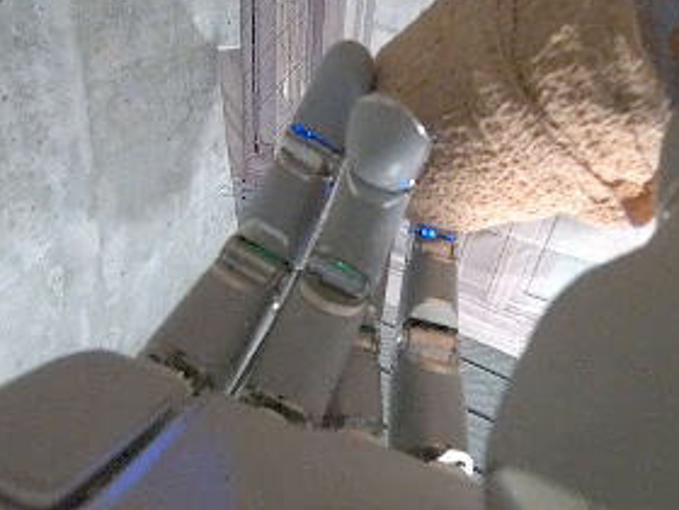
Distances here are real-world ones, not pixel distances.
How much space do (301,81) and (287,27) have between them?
7.2 cm

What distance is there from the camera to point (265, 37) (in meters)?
0.86

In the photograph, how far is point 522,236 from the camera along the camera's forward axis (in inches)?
29.59

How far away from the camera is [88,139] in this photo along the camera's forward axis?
2.665 ft

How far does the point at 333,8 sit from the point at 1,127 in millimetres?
441

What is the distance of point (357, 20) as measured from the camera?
2.607 ft

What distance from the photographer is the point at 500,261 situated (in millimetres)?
790

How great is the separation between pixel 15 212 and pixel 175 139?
335 mm

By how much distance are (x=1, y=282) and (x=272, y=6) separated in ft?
1.67

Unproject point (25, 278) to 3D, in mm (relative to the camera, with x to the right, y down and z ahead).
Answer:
(-424, 34, 784)

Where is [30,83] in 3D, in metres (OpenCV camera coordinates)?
(-0.357, -0.181, 0.690)

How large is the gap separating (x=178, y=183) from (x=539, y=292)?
68.6cm

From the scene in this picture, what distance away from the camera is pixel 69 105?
75.6 cm

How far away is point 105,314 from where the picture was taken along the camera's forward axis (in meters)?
0.99

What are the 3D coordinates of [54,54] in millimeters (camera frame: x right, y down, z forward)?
(-339, -219, 711)

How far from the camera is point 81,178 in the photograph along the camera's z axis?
2.703 feet

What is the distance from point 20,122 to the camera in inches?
27.41
